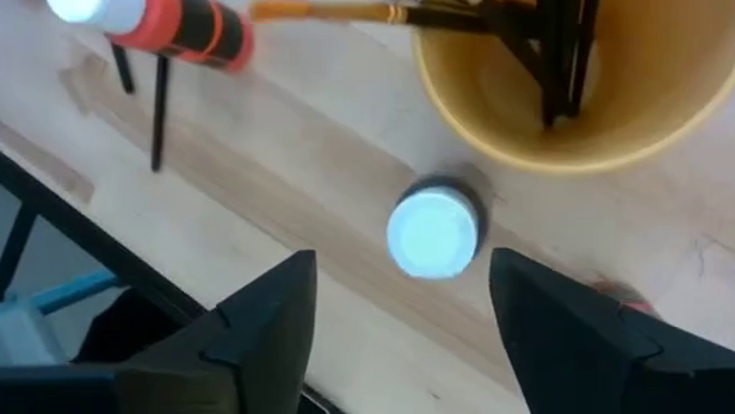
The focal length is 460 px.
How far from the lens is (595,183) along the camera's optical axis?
21.0 cm

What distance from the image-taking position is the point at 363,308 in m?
0.250

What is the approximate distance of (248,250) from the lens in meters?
0.264

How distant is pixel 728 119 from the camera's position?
19.2cm

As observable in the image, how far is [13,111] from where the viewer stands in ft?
0.972

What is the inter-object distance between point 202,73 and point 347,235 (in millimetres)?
122

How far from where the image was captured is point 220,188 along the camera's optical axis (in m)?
0.263

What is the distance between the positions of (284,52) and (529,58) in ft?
0.450

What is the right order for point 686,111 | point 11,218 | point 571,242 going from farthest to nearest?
point 11,218, point 571,242, point 686,111

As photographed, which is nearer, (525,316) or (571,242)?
(525,316)

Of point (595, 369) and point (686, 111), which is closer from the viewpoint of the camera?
point (595, 369)

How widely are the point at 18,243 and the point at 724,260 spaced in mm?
1710

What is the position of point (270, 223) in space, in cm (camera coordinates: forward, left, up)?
(25.7, 5.5, -0.9)

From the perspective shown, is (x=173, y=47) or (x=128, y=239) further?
(x=128, y=239)

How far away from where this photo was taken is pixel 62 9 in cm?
15.9

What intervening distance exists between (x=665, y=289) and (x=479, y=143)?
0.483ft

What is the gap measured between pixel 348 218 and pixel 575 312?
0.176 meters

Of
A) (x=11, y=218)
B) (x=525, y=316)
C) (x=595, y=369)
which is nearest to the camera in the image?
(x=595, y=369)

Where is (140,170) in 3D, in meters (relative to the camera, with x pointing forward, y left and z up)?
(0.276, 0.137, 0.022)

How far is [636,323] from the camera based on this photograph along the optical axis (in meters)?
0.070

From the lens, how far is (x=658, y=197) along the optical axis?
204mm

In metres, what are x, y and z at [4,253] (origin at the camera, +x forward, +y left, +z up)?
(1.411, 1.123, -0.143)

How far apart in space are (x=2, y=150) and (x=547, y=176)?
34.3cm
